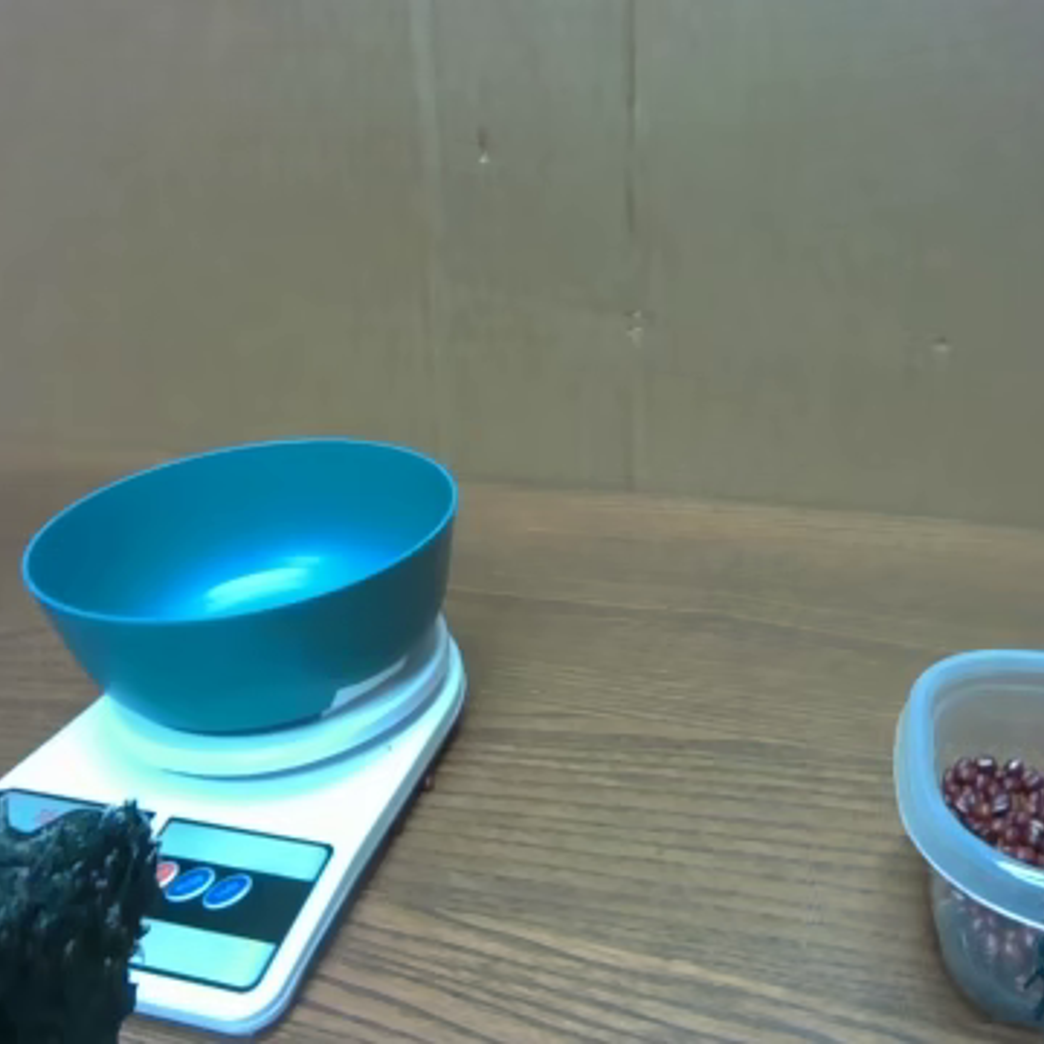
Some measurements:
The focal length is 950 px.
From the camera's point of view, is the white scale or the blue bowl farther away?
1) the blue bowl
2) the white scale
-> 1
Would the blue bowl make it through a 0.24 m-wide passage?
1) No
2) Yes
-> 2
how far between the white scale at x=276, y=807 and the blue bowl at x=236, y=581
1) 0.14 m
2) 0.27 m
-> 1
